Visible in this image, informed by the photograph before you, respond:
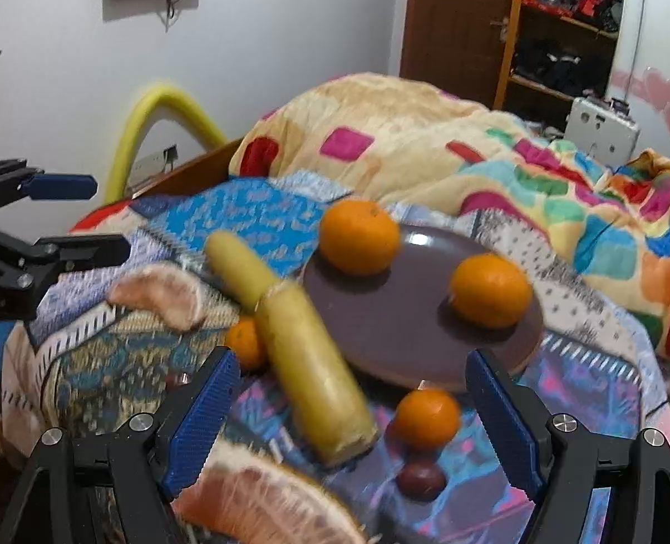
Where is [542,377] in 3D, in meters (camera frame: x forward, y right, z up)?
(0.214, 0.154, -0.080)

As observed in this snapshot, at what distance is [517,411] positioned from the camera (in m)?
0.074

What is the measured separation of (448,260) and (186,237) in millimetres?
263

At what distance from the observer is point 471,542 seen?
129 mm

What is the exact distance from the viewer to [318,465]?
0.550 ft

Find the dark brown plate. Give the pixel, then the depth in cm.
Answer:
(405,331), 24.4 cm

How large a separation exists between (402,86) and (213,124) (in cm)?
88.6

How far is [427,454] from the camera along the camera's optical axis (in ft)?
0.568

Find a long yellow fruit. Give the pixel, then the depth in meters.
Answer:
(300, 342), 0.184 meters

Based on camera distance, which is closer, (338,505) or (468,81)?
(338,505)

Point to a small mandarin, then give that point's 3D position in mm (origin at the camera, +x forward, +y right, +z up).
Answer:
(428, 418), at (161, 47, -76)

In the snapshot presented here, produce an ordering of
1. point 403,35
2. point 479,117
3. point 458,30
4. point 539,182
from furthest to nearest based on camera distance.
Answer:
point 403,35, point 458,30, point 479,117, point 539,182

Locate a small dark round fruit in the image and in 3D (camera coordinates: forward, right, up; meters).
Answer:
[420, 478], at (0.149, 0.043, -0.106)

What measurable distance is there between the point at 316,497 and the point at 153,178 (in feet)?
4.535

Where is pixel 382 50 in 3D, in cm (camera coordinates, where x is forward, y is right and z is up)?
(226.6, 34.9, 172.2)

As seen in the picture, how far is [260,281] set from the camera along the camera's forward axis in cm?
24.4

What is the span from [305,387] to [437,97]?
3.175ft

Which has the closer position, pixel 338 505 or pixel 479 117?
pixel 338 505

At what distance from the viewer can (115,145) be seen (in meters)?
1.004

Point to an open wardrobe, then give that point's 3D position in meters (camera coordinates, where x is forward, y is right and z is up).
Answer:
(567, 14), at (1.161, 1.265, 1.426)

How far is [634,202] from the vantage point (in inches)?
25.76

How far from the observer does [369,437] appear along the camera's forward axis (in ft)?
0.515
